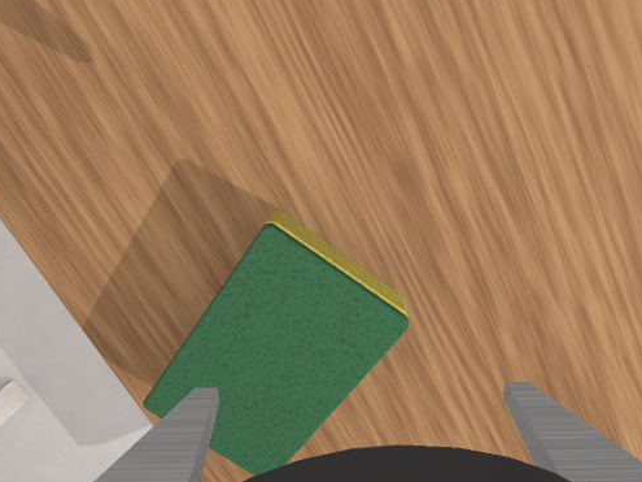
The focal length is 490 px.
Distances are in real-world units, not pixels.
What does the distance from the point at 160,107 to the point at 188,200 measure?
0.041 m

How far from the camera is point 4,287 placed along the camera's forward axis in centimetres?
111.1

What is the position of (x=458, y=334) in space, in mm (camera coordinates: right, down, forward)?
(64, 43, 227)

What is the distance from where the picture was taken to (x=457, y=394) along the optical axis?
9.34 inches

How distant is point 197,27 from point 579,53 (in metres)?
0.145

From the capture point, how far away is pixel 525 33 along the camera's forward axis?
18.6cm

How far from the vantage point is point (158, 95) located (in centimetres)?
20.6

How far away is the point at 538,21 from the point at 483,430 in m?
0.183

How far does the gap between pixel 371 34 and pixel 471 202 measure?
78 mm

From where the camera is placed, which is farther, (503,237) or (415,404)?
(415,404)

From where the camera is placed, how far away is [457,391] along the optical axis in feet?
0.777

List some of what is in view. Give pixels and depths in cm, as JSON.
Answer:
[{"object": "sponge", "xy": [283, 344], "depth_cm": 20.8}]

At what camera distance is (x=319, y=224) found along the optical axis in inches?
8.55

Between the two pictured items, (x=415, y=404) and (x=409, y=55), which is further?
(x=415, y=404)

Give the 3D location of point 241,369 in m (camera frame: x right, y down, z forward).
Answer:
(-0.035, 0.057, 0.214)

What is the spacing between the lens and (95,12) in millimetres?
199

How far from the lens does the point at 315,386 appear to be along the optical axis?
213 millimetres
